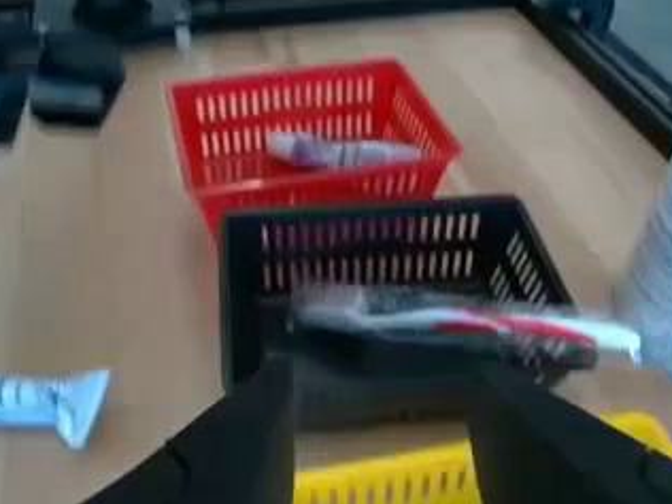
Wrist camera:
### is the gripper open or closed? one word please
open

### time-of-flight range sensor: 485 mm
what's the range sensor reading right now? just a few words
it reads 485 mm

### camera to the wrapped toothbrush near 466,326 distance pls
I'd estimate 0.304 m.

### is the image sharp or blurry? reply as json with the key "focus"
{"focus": "blurry"}

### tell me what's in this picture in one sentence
a black gripper is over a wooden-looking surface with red, black and yellow plastic baskets, a wrapped red and white toothbrush at the black one, and small tubes in the red one and out on the surface.

